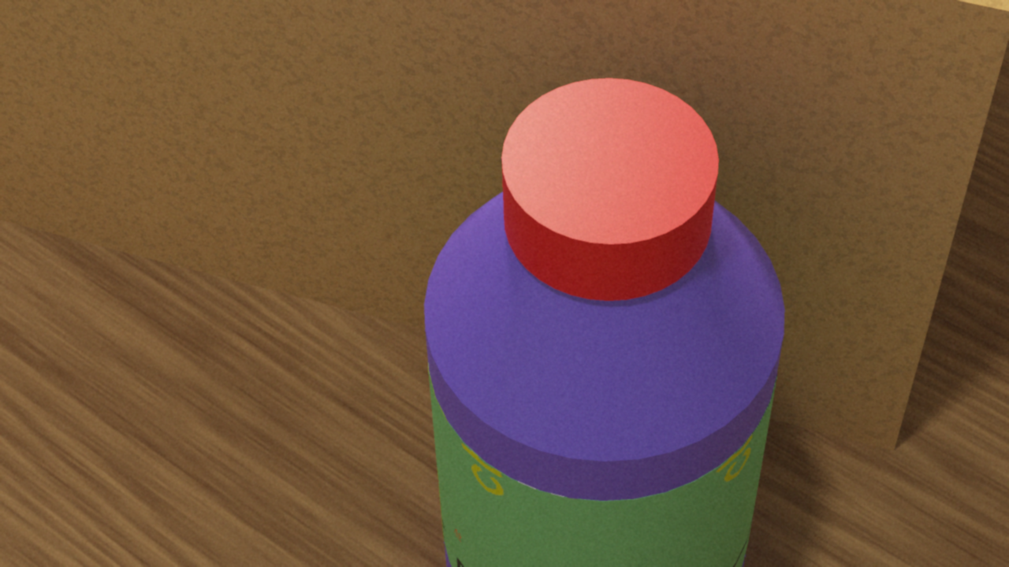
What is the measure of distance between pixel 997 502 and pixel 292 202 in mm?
146

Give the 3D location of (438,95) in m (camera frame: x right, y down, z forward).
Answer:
(-0.011, -0.032, 0.330)

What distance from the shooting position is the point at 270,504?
366 millimetres

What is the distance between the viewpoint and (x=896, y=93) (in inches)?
11.59

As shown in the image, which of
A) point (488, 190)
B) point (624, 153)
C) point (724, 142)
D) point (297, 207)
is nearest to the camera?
point (624, 153)

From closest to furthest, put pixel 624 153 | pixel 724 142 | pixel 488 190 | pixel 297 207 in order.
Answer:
pixel 624 153, pixel 724 142, pixel 488 190, pixel 297 207

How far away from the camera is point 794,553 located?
0.358 m

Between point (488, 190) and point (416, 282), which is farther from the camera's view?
point (416, 282)

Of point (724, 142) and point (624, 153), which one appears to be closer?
point (624, 153)

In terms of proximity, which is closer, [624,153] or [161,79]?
[624,153]

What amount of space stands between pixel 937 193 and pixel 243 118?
127 millimetres

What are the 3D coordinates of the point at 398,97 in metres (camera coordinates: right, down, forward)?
(-0.018, -0.032, 0.333)

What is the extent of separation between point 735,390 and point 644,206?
36 mm

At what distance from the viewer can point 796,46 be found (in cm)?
29.3

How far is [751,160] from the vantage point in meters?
0.317

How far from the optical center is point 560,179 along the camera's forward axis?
263 millimetres

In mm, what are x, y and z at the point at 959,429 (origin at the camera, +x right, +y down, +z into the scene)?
(89, 29, 373)

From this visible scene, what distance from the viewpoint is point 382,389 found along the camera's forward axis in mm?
381

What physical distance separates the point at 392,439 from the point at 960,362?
0.375ft

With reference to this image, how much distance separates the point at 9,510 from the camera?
36.6cm

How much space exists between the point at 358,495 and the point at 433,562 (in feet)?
0.068

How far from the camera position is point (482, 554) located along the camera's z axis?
317mm

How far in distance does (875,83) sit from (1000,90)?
14.2 cm
